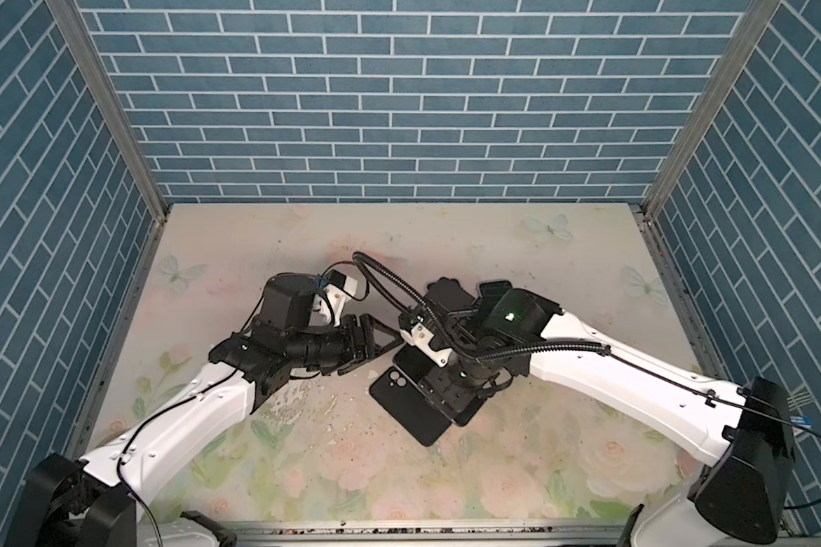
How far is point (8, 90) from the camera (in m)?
0.773
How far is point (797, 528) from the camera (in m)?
0.843
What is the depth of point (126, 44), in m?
0.955
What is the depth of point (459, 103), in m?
1.052
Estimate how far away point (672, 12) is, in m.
0.913
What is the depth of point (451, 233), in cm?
120.2
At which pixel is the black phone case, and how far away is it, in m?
(411, 405), 0.926 m
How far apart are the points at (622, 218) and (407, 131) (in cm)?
56.4
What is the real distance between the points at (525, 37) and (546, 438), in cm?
72.1
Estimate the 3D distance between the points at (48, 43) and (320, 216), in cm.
60.4
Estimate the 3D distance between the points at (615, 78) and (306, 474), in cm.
92.8
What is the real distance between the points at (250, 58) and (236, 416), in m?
0.690
